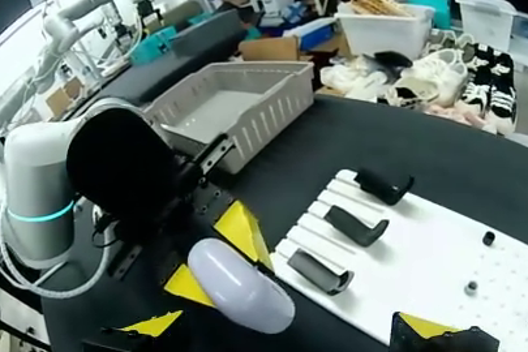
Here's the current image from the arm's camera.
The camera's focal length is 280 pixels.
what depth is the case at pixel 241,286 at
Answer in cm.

Around 11.2 centimeters.

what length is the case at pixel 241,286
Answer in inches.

Around 2.3 inches, longest side.

